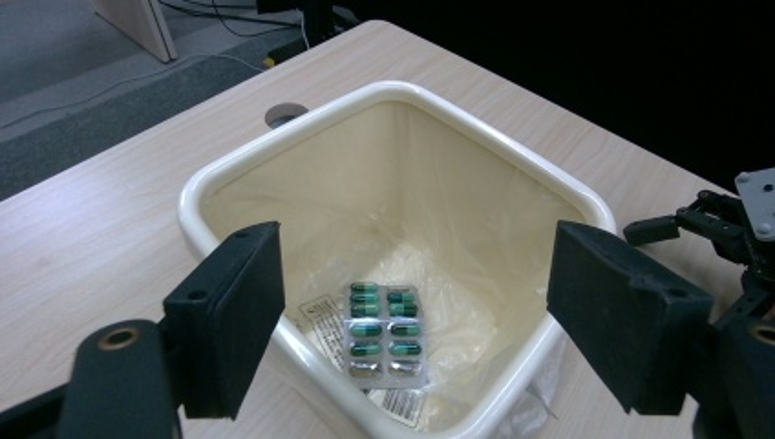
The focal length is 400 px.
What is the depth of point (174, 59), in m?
1.587
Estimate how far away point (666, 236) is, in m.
0.345
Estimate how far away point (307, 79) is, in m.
0.484
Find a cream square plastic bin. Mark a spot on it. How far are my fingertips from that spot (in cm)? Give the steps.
Where the fingertips would meet: pixel (421, 246), depth ≈ 11.4 cm
Cream square plastic bin: pixel (410, 198), depth ≈ 29.9 cm
Forward = object depth - fingertip depth = 29.9 - 11.4 = 18.5 cm
Right of the fingertips ≈ 0.7 cm
Down from the fingertips ≈ -2.4 cm
Distance = sqrt(forward^2 + right^2 + down^2) = sqrt(18.5^2 + 0.7^2 + (-2.4)^2) = 18.7 cm
